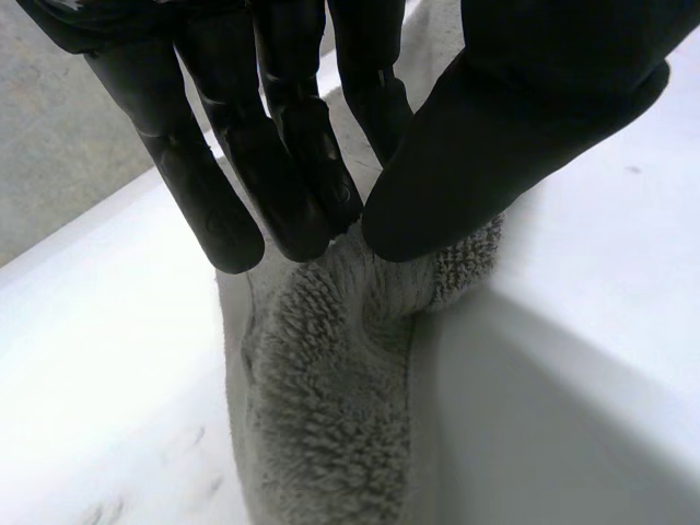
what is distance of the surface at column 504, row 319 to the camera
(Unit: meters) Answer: 0.136 m
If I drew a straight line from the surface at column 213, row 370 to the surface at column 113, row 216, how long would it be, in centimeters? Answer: 40.7 cm
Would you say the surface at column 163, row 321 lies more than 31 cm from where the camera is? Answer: no
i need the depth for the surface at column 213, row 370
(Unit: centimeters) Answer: 17.4 cm
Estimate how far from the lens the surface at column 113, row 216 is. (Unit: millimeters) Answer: 500 mm
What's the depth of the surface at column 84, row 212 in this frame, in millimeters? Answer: 614 mm
